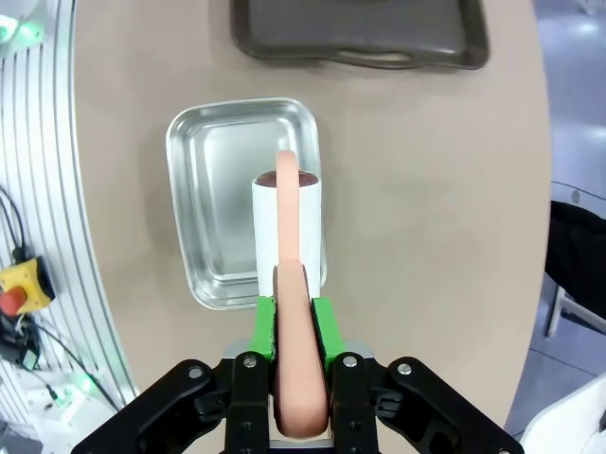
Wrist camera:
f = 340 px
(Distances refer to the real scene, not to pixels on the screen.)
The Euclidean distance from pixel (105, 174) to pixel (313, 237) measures 252 mm.
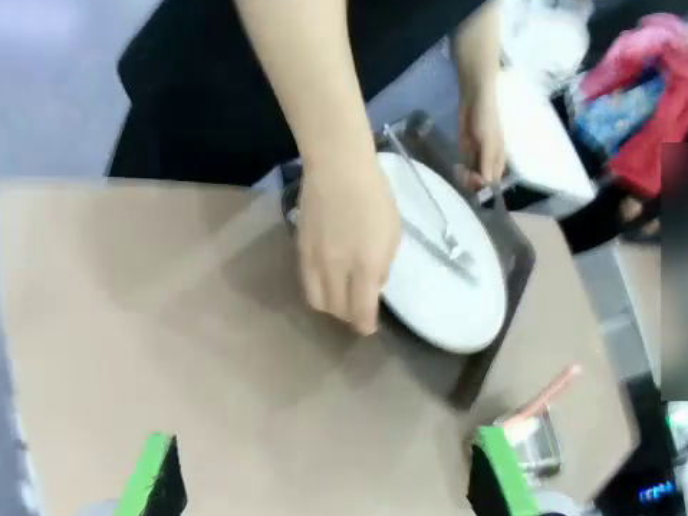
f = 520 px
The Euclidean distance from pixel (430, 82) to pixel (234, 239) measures 2964 mm.
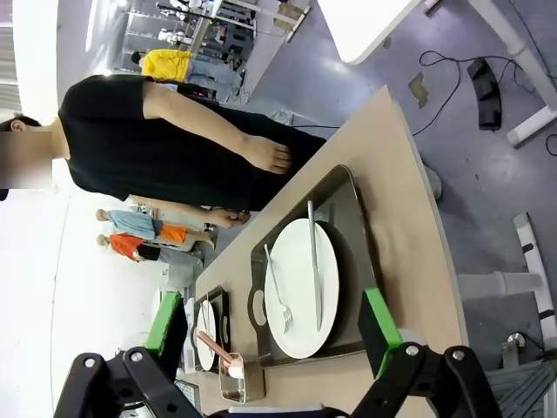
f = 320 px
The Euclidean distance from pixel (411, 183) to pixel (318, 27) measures 2662 mm.
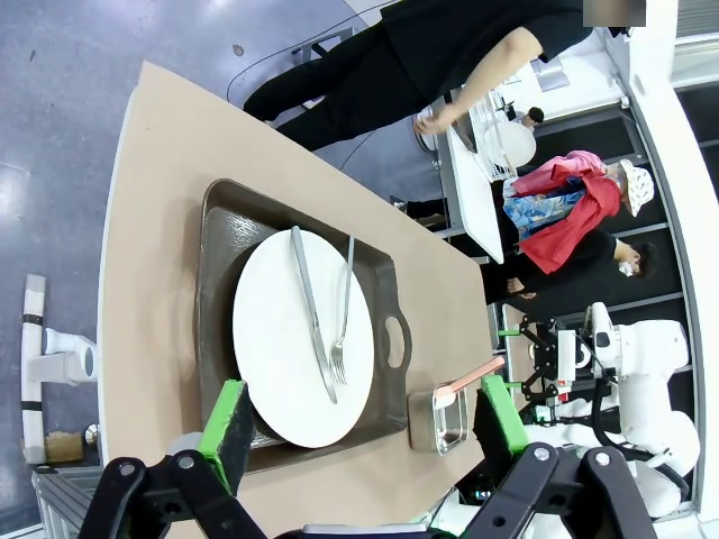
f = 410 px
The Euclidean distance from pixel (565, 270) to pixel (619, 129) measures 3474 mm.
